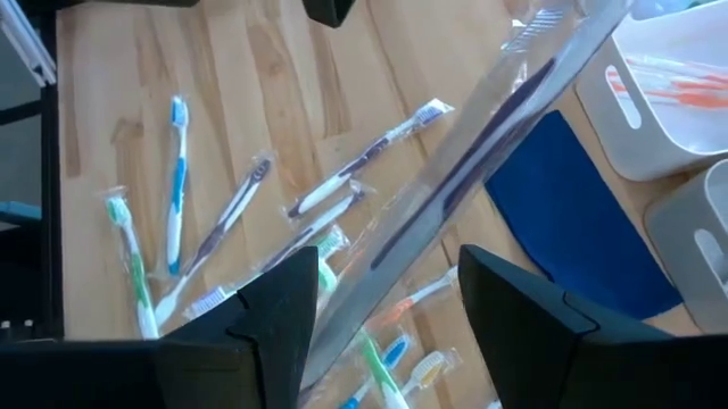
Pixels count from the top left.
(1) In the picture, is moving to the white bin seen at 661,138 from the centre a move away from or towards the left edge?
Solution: Away from
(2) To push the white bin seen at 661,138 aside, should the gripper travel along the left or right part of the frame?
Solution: Right
